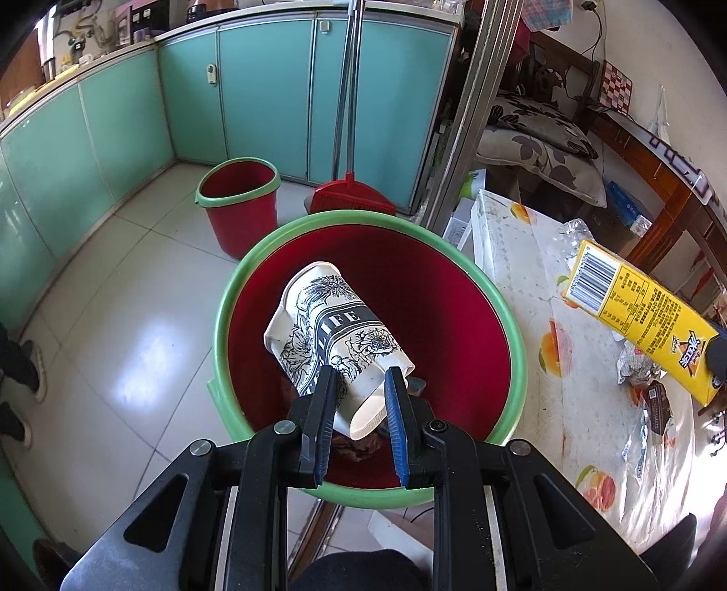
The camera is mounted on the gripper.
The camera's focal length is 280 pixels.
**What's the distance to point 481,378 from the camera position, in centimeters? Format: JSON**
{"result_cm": 23}

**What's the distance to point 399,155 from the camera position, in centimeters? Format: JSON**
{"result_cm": 84}

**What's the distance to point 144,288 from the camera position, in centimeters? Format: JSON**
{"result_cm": 71}

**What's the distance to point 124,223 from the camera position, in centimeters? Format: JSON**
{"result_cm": 86}

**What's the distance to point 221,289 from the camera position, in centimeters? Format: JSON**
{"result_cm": 75}

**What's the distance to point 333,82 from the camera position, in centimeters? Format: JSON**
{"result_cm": 69}

